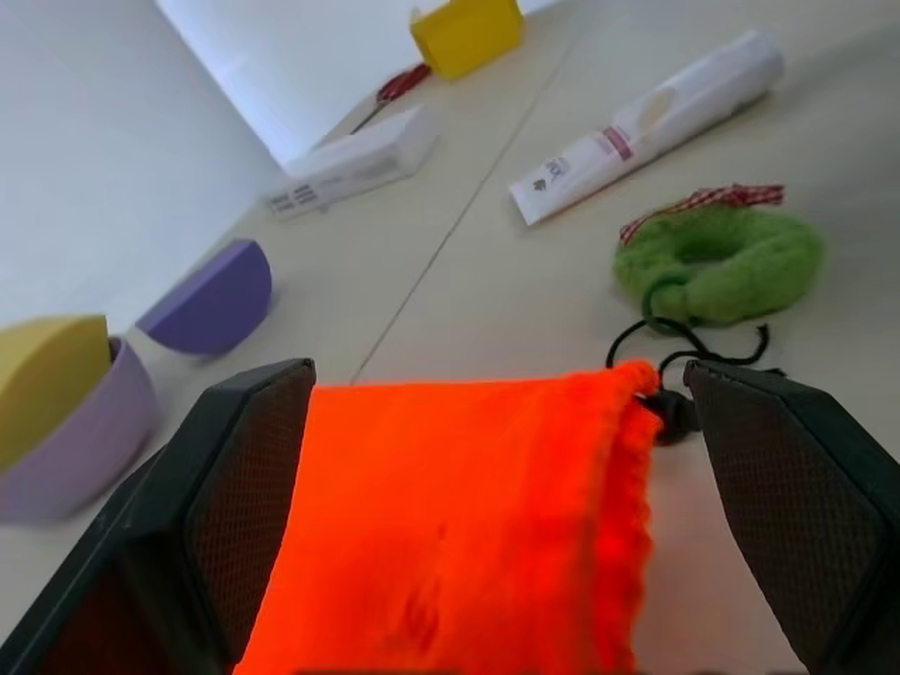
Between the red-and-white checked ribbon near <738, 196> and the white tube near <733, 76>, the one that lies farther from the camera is the white tube.
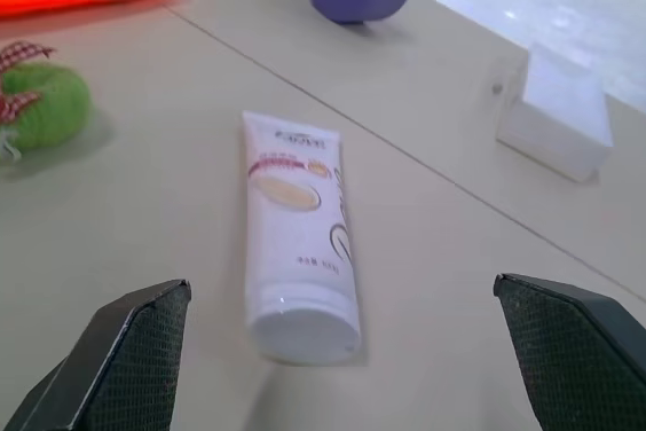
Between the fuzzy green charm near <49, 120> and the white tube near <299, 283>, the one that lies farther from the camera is the fuzzy green charm.
